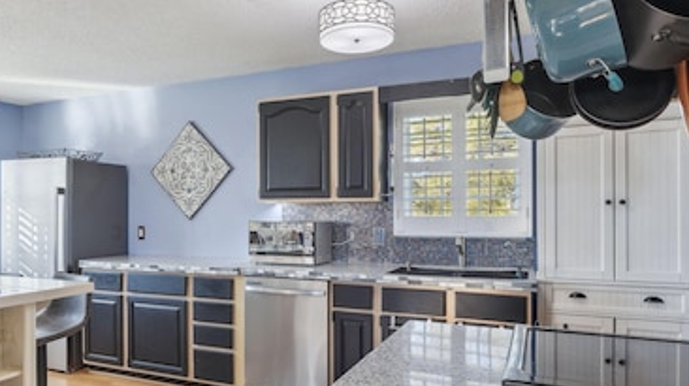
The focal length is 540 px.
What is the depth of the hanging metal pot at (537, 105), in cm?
132.0
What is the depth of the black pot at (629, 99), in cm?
118.4
